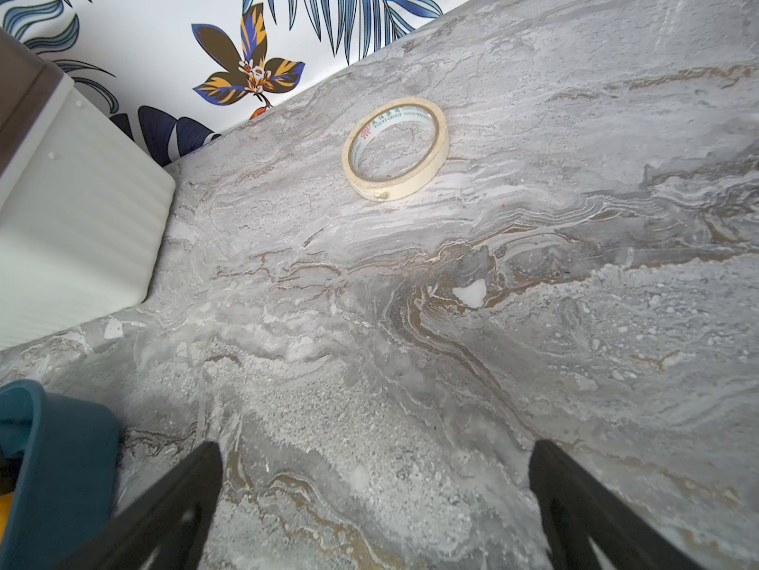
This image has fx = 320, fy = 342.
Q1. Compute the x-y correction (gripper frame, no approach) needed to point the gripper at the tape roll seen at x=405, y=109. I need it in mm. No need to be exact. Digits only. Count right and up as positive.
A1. [21, 87]

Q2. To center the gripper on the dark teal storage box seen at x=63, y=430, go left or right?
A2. left

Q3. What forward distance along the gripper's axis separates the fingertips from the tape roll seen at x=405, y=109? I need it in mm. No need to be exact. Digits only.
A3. 271

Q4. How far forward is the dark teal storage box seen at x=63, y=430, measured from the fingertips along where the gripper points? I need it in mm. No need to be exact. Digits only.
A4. 89

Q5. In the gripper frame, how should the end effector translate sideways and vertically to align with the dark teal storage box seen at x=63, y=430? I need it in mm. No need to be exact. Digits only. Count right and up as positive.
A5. [-220, -98]

